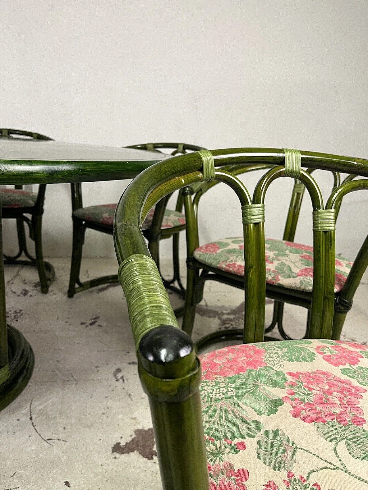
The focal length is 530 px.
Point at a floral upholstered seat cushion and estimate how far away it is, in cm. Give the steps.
Location: (277, 262)
Edges: (195, 250), (348, 274)
Size in pixels = sqrt((348 - 195)**2 + (274 - 250)**2) = 155 px
True size ~ 48.6 cm
Distance from the camera = focal length * true size / size in pixels = 530 * 48.6 / 155 = 166.2 cm
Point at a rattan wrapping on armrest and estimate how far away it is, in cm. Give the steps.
Location: (145, 295)
Edges: (134, 255), (153, 327)
Size in pixels = sqrt((153 - 134)**2 + (327 - 255)**2) = 74 px
True size ~ 11.5 cm
Distance from the camera = focal length * true size / size in pixels = 530 * 11.5 / 74 = 82.4 cm
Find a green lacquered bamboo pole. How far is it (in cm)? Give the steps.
Location: (190, 263)
Edges: (190, 335), (191, 191)
Size in pixels = sqrt((191 - 190)**2 + (335 - 191)**2) = 144 px
True size ~ 47.5 cm
Distance from the camera = focal length * true size / size in pixels = 530 * 47.5 / 144 = 174.8 cm
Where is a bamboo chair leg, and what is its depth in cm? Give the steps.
Location: (76, 255)
Edges: (72, 297), (79, 220)
Size in pixels = sqrt((79 - 72)**2 + (297 - 220)**2) = 77 px
True size ~ 32.5 cm
Distance from the camera = focal length * true size / size in pixels = 530 * 32.5 / 77 = 223.7 cm
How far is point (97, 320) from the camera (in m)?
2.10
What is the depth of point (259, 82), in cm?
275.0
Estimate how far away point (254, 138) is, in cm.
283.4
